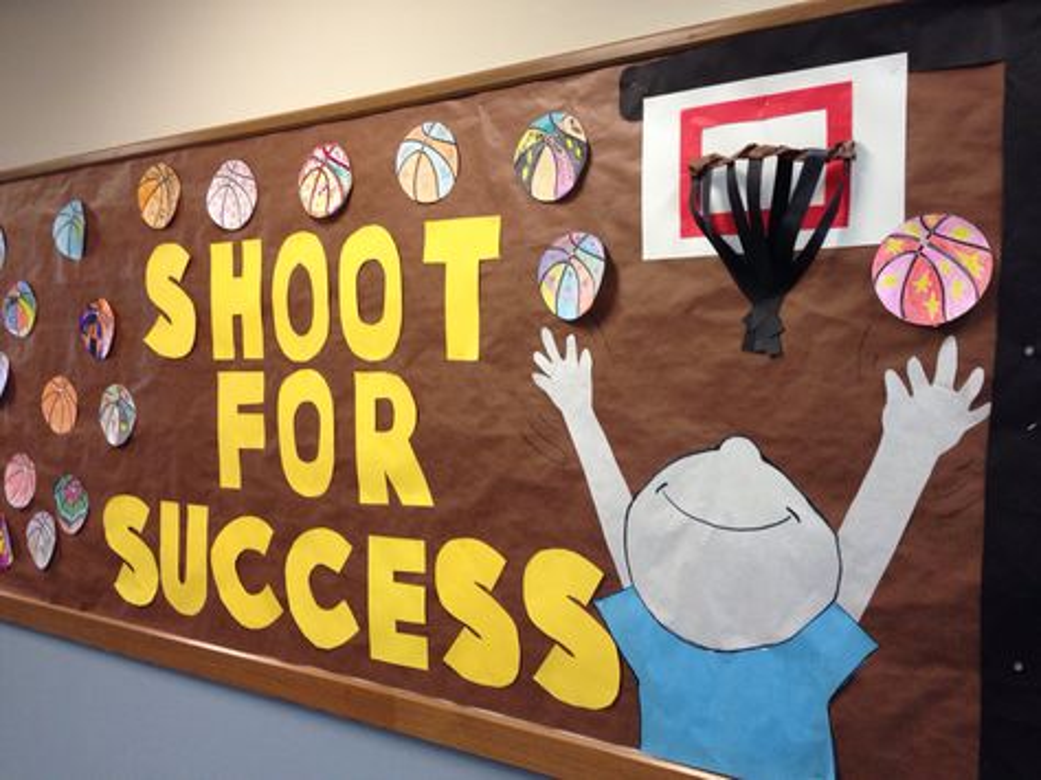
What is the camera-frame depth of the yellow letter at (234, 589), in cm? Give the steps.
Opposite edges: (240, 516), (253, 629)
Real size across the line of sight: about 18.5 cm
Apparent size = sqrt((253 - 240)^2 + (629 - 516)^2) = 114 px
Focal length: about 800 px
Distance = focal length * real size / apparent size = 800 * 18.5 / 114 = 129.8 cm
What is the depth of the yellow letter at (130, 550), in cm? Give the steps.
Opposite edges: (122, 495), (139, 607)
Real size across the line of sight: about 20.4 cm
Apparent size = sqrt((139 - 122)^2 + (607 - 495)^2) = 113 px
Distance = focal length * real size / apparent size = 800 * 20.4 / 113 = 144.4 cm
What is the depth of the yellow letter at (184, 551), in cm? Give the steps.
Opposite edges: (187, 505), (186, 615)
Real size across the line of sight: about 19.0 cm
Apparent size = sqrt((187 - 186)^2 + (615 - 505)^2) = 110 px
Distance = focal length * real size / apparent size = 800 * 19.0 / 110 = 138.2 cm
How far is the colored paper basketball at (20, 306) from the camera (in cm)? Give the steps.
Opposite edges: (21, 280), (16, 337)
Real size across the line of sight: about 11.5 cm
Apparent size = sqrt((21 - 16)^2 + (337 - 280)^2) = 57 px
Distance = focal length * real size / apparent size = 800 * 11.5 / 57 = 161.4 cm
